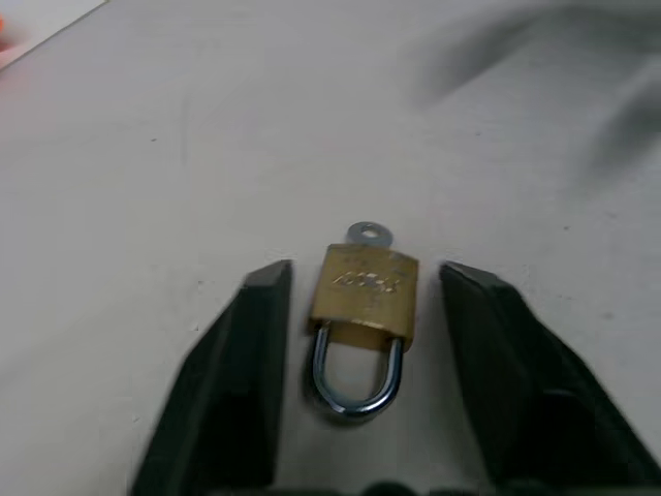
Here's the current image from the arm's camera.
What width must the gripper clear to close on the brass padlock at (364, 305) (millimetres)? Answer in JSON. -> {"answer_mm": 23}
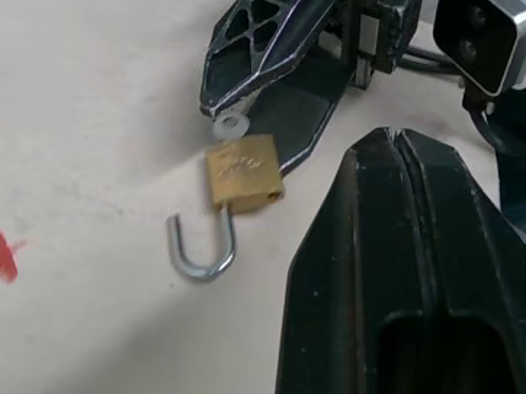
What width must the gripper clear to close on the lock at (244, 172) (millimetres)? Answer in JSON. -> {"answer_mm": 25}
